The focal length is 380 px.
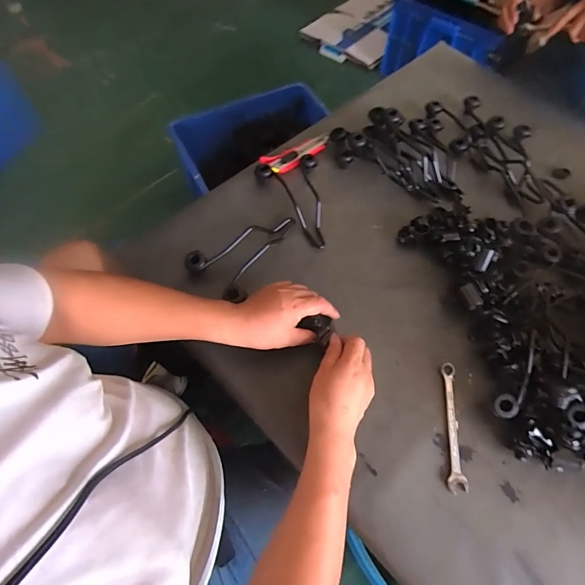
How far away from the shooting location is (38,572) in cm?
21.0

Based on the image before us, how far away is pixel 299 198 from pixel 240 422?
28.66 inches

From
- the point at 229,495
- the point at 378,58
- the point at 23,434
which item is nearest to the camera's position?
the point at 23,434

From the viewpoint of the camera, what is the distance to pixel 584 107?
928 millimetres

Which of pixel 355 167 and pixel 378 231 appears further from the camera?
pixel 355 167

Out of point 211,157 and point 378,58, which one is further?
point 378,58

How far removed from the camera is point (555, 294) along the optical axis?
1.866 feet

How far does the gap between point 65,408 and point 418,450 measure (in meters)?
0.416

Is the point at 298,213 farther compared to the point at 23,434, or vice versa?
the point at 298,213

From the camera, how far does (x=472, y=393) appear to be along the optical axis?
0.547 metres

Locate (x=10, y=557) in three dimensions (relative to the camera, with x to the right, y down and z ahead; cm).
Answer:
(-15.2, 14.2, 20.3)

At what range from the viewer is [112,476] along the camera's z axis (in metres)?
0.309

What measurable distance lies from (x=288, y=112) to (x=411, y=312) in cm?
123.8

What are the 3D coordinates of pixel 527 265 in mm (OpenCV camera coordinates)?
(376, -44, 605)

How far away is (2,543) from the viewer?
0.205m

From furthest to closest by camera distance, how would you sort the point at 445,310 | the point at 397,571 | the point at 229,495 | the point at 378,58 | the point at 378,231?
1. the point at 378,58
2. the point at 378,231
3. the point at 445,310
4. the point at 229,495
5. the point at 397,571

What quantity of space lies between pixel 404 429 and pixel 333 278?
10.15 inches

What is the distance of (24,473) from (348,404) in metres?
0.319

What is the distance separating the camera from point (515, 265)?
60.7 centimetres

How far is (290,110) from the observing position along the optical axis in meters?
1.548

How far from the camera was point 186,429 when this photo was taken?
471mm

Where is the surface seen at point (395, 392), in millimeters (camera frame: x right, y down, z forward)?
(144, 140, 529)

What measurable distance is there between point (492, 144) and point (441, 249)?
27.6 centimetres
